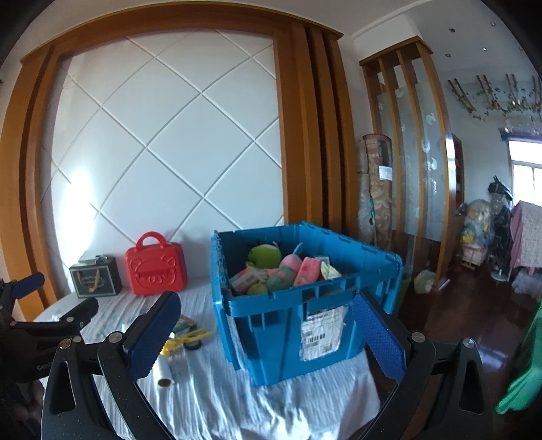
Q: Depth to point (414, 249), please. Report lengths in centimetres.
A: 126.2cm
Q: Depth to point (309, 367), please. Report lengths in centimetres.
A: 44.0cm
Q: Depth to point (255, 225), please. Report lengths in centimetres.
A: 118.4cm
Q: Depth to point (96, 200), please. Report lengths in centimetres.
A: 82.6cm
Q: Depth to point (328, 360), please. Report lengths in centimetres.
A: 45.3cm
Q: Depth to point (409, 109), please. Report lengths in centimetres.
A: 109.7cm
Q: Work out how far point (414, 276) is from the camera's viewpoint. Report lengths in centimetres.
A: 125.5cm
